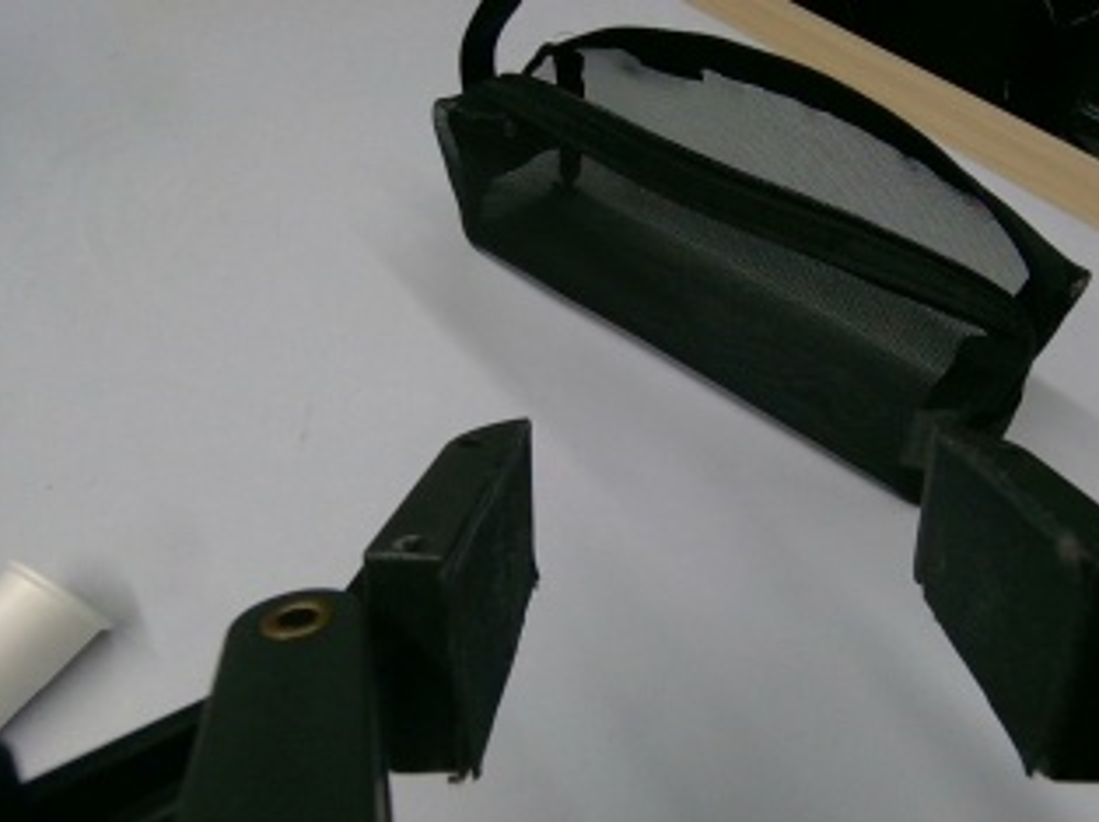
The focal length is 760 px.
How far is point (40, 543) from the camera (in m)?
0.21
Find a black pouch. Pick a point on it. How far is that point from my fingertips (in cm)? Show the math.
Where the fingertips would meet: pixel (713, 463), depth: about 11.2 cm
Black pouch: pixel (684, 176), depth: about 20.5 cm
Forward = object depth - fingertip depth = 20.5 - 11.2 = 9.3 cm
Right of the fingertips: about -0.1 cm
Down from the fingertips: about -7.2 cm
Total distance = sqrt(forward^2 + right^2 + down^2) = sqrt(9.3^2 + (-0.1)^2 + (-7.2)^2) = 11.8 cm
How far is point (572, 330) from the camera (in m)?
0.27
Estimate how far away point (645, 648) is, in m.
0.20
